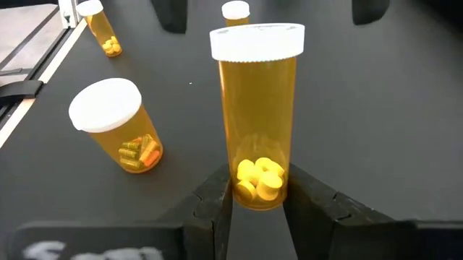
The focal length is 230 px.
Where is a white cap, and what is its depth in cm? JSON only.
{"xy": [105, 105], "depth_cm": 15.3}
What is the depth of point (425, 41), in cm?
27.0
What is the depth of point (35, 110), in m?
0.253
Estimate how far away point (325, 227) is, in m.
0.062
